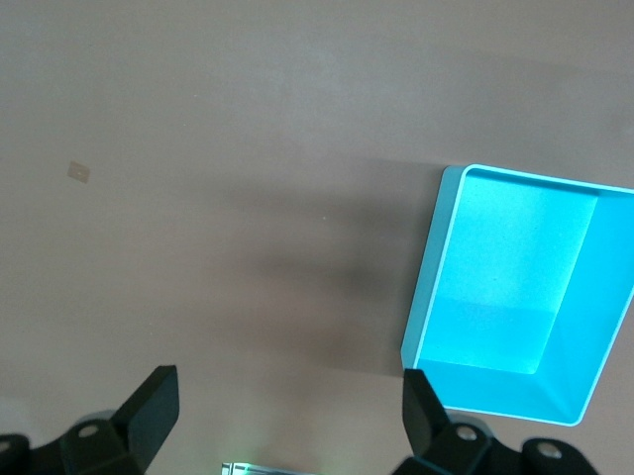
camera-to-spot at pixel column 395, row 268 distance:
56 centimetres.
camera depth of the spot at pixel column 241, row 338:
60 centimetres.
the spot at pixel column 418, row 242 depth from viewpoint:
55 centimetres.
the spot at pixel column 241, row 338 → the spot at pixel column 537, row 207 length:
48 centimetres.
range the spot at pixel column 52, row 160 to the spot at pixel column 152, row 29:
23 centimetres.
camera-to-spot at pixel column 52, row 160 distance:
53 centimetres.
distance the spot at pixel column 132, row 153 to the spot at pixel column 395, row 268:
41 centimetres.
